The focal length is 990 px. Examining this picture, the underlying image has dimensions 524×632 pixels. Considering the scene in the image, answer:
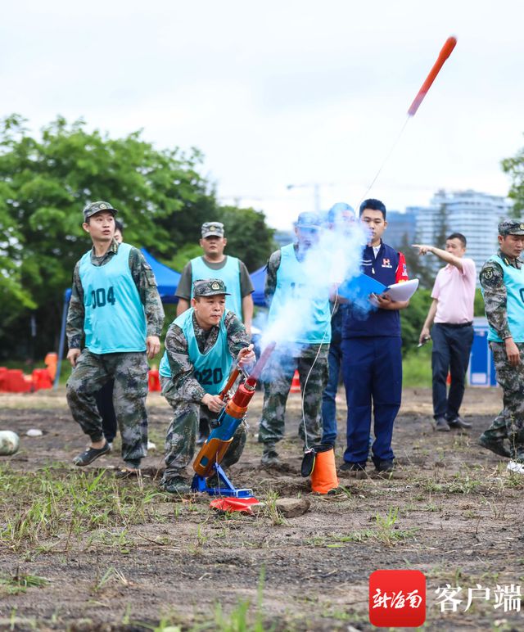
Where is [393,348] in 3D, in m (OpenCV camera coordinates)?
(1.05, 0.26, 7.88)

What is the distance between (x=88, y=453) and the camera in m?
8.31

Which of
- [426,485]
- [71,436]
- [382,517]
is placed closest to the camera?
[382,517]

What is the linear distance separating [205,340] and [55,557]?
2639mm

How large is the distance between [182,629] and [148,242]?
31.2 metres

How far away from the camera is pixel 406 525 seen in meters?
5.53

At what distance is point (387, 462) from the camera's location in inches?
310

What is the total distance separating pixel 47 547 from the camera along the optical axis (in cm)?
504

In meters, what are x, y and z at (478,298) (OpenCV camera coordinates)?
(8.41, -0.68, 38.44)

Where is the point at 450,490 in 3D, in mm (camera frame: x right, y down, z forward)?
(1294, 1199, 6785)

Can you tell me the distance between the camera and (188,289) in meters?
9.80

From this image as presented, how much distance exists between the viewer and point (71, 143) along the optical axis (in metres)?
32.5

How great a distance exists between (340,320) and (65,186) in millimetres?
24816

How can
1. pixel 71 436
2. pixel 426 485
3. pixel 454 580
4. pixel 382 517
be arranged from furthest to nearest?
1. pixel 71 436
2. pixel 426 485
3. pixel 382 517
4. pixel 454 580

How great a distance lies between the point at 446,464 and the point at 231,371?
2.24 meters

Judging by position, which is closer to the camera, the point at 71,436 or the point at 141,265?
the point at 141,265

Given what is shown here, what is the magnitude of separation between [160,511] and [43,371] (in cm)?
1727

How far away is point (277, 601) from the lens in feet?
12.6

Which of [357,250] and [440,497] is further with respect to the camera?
[357,250]

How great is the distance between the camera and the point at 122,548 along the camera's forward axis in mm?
5008

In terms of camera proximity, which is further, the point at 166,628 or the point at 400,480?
the point at 400,480

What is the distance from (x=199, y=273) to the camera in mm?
9688

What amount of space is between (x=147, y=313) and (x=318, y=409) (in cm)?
168
